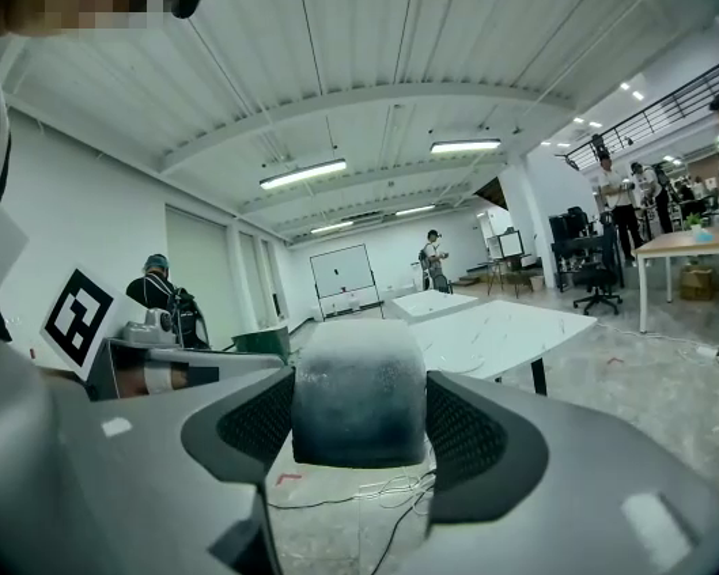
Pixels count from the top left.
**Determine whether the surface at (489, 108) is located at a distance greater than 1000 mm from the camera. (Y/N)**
Y

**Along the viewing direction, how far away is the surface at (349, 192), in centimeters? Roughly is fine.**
I'd estimate 402 cm.

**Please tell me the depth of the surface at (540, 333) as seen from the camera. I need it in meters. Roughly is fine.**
Estimated at 0.60 m.

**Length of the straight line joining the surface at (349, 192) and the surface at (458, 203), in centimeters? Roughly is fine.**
The distance is about 297 cm.

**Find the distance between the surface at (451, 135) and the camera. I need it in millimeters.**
Somewhere near 2568 mm.

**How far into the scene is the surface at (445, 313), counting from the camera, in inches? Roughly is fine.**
It's roughly 82 in from the lens.

